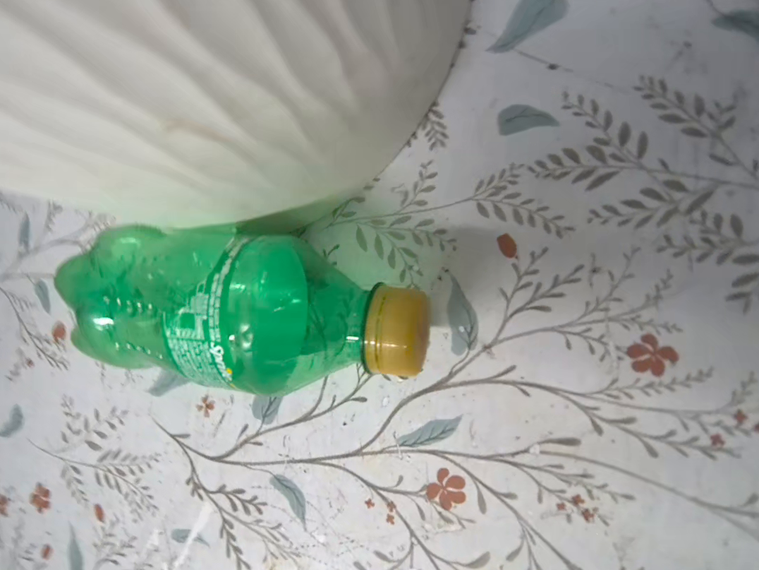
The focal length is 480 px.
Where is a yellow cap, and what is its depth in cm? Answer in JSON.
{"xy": [401, 309], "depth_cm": 16.3}
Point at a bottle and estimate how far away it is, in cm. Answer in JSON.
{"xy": [222, 306], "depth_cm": 16.9}
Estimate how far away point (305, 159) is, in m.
0.168
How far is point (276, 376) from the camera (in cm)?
17.9
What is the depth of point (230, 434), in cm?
23.8
